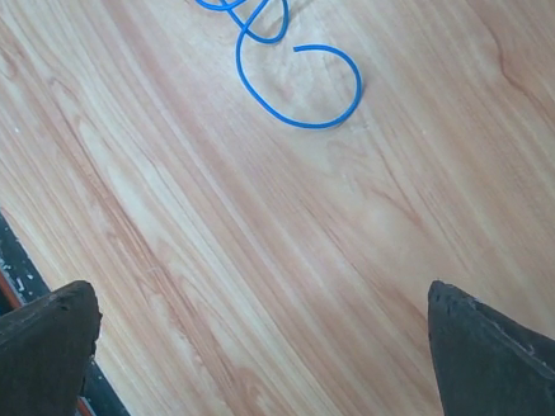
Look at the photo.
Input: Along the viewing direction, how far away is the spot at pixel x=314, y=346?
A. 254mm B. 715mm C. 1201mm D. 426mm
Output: A.
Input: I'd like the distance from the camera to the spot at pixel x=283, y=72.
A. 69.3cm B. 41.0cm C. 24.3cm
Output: C.
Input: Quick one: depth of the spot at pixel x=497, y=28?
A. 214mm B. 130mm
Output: A.
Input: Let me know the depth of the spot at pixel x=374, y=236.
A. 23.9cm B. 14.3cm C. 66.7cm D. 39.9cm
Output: A.
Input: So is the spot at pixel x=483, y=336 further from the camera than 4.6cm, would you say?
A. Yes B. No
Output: A.
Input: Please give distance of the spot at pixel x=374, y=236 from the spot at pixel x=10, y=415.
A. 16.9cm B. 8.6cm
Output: A.
